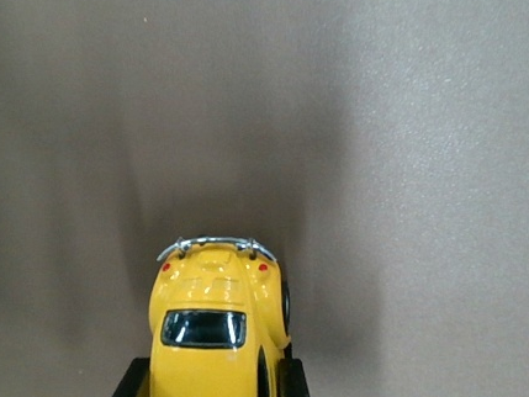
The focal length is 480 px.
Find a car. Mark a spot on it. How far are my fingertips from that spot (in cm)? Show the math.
Where the fingertips would meet: at (215, 384), depth ~ 16.4 cm
Car: at (218, 306), depth ~ 13.7 cm
Ahead = object depth - fingertip depth = 13.7 - 16.4 = -2.7 cm
Right of the fingertips ~ 0.3 cm
Down from the fingertips ~ -3.3 cm
Total distance = sqrt(ahead**2 + right**2 + down**2) = sqrt((-2.7)**2 + 0.3**2 + (-3.3)**2) = 4.3 cm
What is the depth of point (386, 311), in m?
0.168
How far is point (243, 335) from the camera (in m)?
0.136
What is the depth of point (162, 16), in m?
0.156
